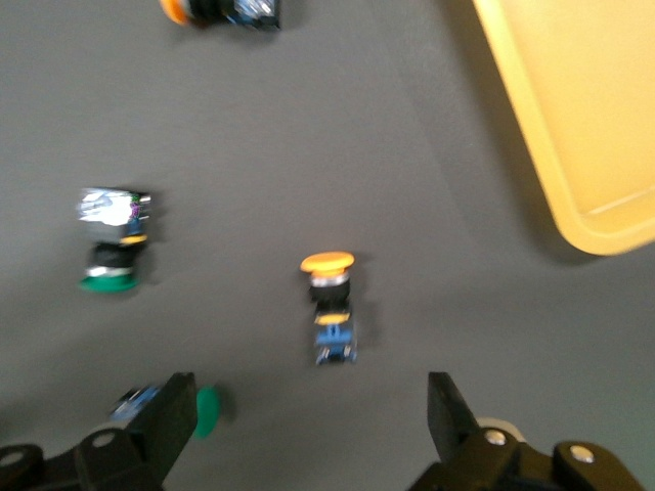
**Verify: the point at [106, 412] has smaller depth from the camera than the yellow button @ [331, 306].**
Nope

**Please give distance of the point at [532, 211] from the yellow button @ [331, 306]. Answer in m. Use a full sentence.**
Between the point at [532, 211] and the yellow button @ [331, 306], the distance is 0.170 meters.

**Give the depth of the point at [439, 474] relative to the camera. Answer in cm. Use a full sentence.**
The distance between the lens and the point at [439, 474] is 8.4 centimeters.

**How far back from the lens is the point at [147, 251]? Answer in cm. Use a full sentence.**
In camera coordinates, the point at [147, 251] has a depth of 32.7 centimeters.

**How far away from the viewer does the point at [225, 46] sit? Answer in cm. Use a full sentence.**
The point at [225, 46] sits 29.5 centimeters from the camera.

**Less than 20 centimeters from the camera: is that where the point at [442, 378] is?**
Yep

